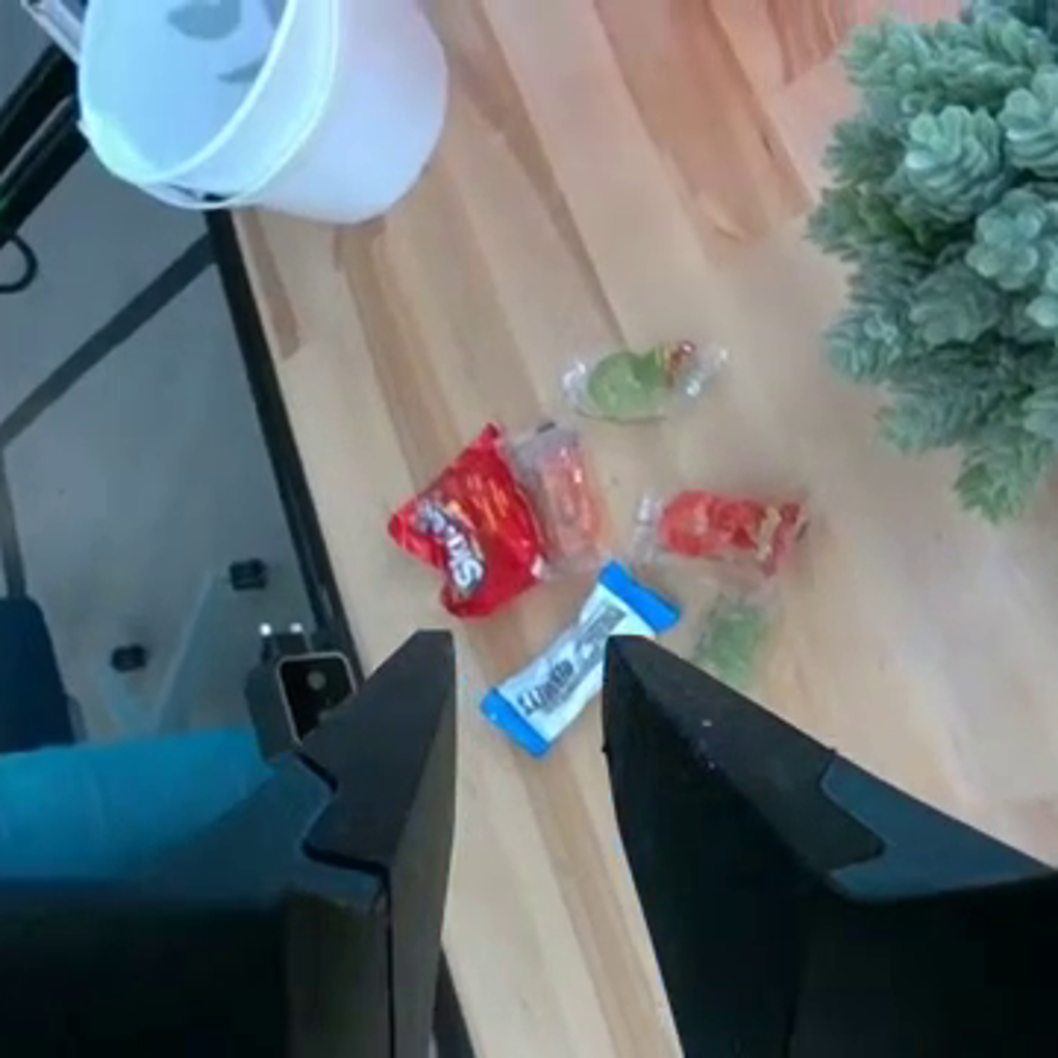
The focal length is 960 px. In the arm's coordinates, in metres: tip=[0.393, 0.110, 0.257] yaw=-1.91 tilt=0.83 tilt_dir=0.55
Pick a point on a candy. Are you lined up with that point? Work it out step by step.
Candy: at (462, 527)
Spot straight below the gripper: (1021, 663)
Gap right in the image ≈ -0.207 m
Gap up in the image ≈ 0.056 m
Image right, in the arm's axes = (cos(yaw), sin(yaw)) = (cos(-1.91), sin(-1.91)) = (-0.333, -0.943)
Image up, in the arm's axes = (-sin(yaw), cos(yaw)) = (0.943, -0.333)
Move = gap right × image right + gap up × image up = -0.207 × (-0.333, -0.943) + 0.056 × (0.943, -0.333) = (0.122, 0.177) m
New position = tip + move = (0.393, 0.110) + (0.122, 0.177) = (0.515, 0.287) m
Distance to move = √(0.122² + 0.177²) = 0.215 m
Lined up (within 0.02 m)? 0.215 ≥ 0.02, so no
